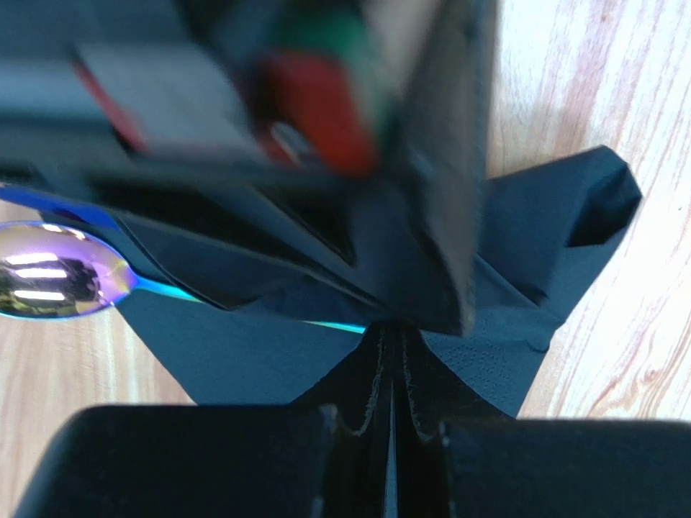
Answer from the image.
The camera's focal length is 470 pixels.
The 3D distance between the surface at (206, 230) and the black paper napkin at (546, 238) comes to 4.3 inches.
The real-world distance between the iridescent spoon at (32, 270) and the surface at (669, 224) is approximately 8.7 inches.
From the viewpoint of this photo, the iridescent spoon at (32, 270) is 6.9 inches away.
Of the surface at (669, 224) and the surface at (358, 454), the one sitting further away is the surface at (669, 224).
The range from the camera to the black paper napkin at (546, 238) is 5.8 inches.
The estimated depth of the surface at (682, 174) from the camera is 5.5 inches.
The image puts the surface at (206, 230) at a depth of 3.5 inches.
